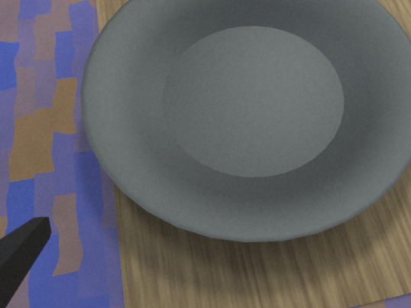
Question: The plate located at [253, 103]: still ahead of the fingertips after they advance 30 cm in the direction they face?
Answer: No

